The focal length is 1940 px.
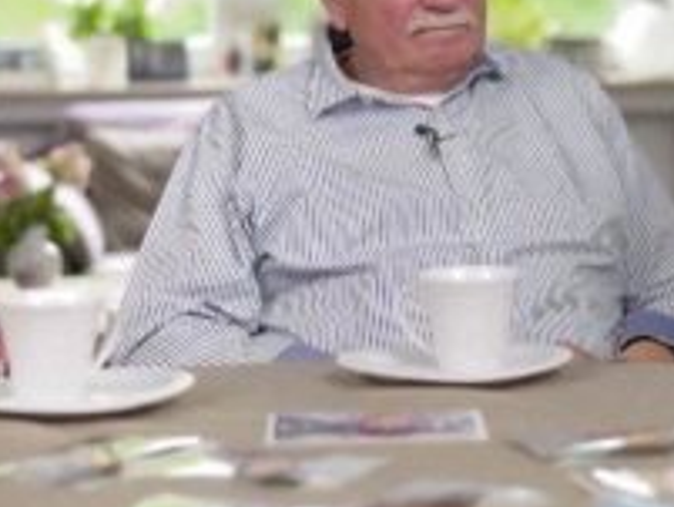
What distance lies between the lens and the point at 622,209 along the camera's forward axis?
2195 mm

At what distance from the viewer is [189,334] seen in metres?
2.05

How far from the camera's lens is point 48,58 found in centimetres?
587

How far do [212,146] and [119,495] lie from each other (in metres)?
1.07

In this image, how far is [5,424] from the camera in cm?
134

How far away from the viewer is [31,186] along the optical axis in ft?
12.9

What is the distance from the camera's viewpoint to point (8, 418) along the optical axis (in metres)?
1.36

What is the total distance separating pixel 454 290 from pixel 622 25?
473 centimetres

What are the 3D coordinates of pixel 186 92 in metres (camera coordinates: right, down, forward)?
(-0.44, -0.47, 5.69)

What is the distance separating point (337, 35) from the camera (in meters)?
2.29

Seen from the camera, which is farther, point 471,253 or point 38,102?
point 38,102

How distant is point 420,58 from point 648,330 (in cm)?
39

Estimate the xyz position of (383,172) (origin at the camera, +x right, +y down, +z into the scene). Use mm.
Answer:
(52, -89, 2138)

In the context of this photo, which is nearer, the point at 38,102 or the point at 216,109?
the point at 216,109

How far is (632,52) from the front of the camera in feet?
19.5

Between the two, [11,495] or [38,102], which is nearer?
[11,495]

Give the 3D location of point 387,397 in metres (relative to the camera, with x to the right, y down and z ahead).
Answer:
(0.04, 0.10, 1.40)

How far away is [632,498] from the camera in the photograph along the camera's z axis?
1.07m

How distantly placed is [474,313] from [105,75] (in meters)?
4.45

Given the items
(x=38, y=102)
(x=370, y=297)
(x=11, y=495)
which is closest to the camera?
(x=11, y=495)

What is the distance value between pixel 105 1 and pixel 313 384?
4538 mm

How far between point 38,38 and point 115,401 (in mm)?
4722

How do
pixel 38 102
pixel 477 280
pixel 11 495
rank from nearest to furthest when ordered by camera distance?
pixel 11 495
pixel 477 280
pixel 38 102
